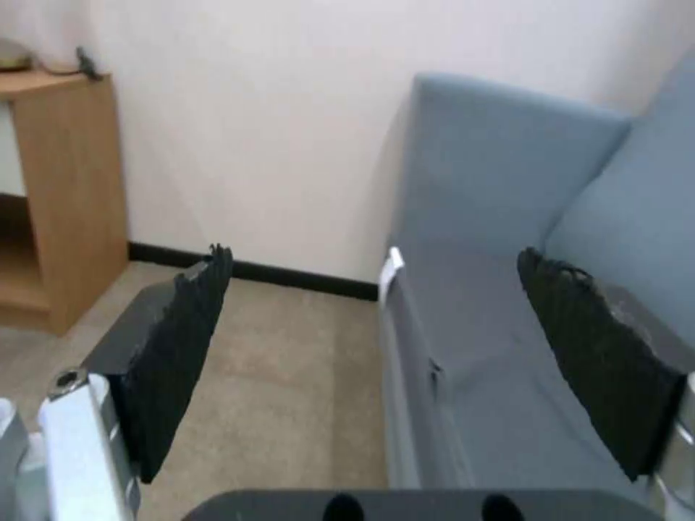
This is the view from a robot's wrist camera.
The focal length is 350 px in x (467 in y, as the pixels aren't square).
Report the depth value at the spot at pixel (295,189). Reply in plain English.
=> I'd say 108.1cm.
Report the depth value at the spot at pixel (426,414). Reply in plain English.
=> I'd say 47.0cm.
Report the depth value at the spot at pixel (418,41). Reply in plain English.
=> I'd say 93.9cm.
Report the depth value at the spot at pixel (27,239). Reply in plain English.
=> I'd say 99.4cm.
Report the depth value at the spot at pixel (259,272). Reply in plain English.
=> I'd say 116.9cm.
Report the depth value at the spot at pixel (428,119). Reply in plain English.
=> I'd say 88.5cm.
